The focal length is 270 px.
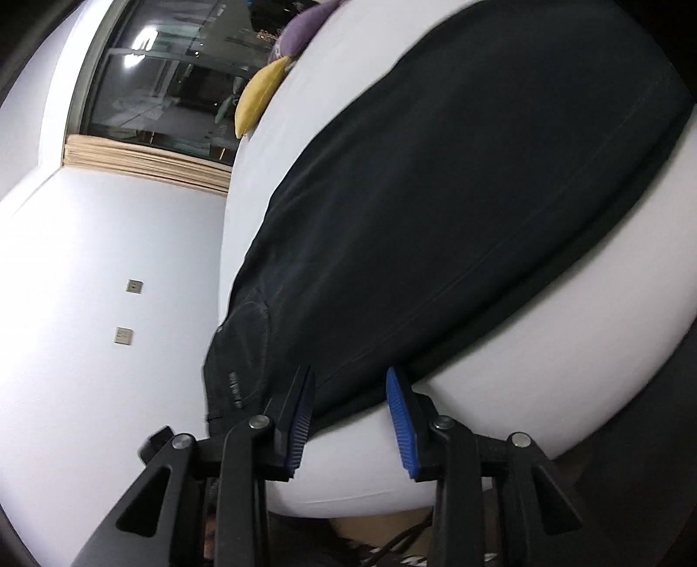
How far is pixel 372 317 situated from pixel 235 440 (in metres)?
0.104

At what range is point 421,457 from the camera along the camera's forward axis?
68 mm

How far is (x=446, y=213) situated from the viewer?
126 mm

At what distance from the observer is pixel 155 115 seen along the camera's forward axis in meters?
1.727

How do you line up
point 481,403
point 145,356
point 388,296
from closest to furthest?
point 481,403 → point 388,296 → point 145,356

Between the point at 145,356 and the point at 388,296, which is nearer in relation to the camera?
the point at 388,296

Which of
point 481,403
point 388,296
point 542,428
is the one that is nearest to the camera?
point 542,428

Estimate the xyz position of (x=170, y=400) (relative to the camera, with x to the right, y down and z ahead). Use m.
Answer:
(-0.834, 0.465, 1.002)

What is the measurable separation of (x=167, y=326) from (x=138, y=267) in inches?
17.77

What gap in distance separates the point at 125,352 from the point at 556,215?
4.971 ft

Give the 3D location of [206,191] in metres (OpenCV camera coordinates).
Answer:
(-1.256, -0.971, 1.997)

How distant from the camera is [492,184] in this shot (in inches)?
4.21

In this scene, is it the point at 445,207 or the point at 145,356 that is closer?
the point at 445,207

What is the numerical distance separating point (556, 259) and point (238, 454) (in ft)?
0.429

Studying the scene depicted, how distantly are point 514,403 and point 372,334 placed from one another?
0.086 meters

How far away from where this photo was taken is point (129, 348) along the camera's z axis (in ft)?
3.279

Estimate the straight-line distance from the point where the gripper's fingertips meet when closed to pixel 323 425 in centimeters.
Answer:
7.4

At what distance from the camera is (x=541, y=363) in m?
0.084

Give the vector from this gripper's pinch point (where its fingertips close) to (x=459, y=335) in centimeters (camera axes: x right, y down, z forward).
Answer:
(5.0, -2.1, -1.4)

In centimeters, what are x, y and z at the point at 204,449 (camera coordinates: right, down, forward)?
(-4.7, 4.8, 6.9)

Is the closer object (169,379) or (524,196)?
(524,196)

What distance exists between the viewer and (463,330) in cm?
11.4

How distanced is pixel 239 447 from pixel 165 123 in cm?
321.1

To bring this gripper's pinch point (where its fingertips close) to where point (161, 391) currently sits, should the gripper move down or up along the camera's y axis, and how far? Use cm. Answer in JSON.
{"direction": "down", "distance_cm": 39.1}

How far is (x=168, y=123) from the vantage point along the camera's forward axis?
1.880 m

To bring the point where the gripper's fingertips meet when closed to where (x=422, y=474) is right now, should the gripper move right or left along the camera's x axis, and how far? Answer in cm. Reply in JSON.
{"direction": "right", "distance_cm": 2.1}

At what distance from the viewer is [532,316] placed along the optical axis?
9.1cm
